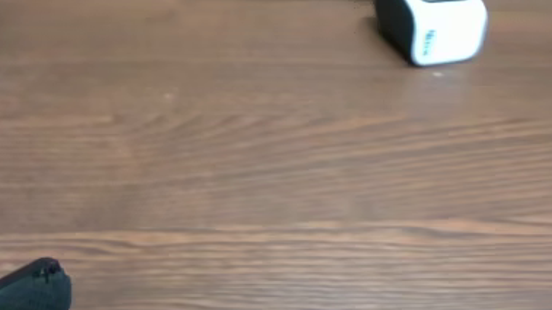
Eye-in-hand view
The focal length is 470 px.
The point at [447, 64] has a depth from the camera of 0.501 metres.
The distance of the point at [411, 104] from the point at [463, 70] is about 0.100 metres.
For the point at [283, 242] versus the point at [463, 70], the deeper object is the point at [463, 70].
